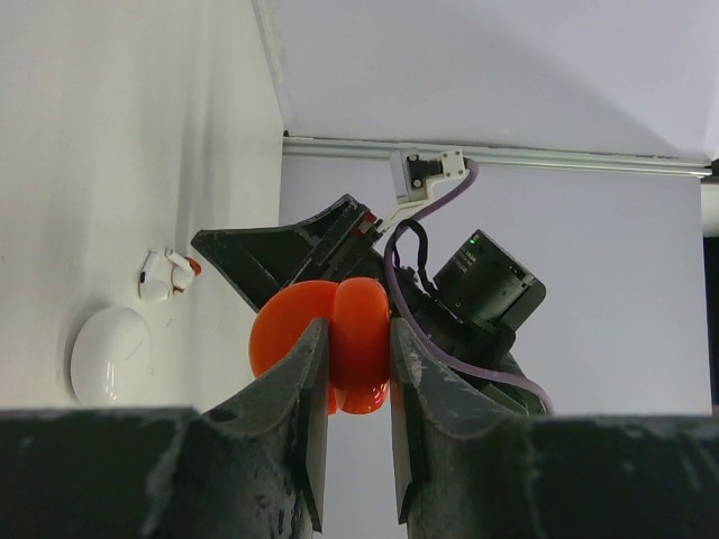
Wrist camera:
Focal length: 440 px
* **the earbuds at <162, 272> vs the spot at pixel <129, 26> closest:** the spot at pixel <129, 26>
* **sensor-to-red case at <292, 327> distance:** 155 millimetres
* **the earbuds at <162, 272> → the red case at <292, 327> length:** 172 millimetres
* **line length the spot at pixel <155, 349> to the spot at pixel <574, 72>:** 697 millimetres
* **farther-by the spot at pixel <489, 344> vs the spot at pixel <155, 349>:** 48 millimetres
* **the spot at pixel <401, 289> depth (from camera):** 328 millimetres
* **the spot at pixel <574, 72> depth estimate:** 669 millimetres
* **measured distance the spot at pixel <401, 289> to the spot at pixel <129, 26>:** 232 millimetres
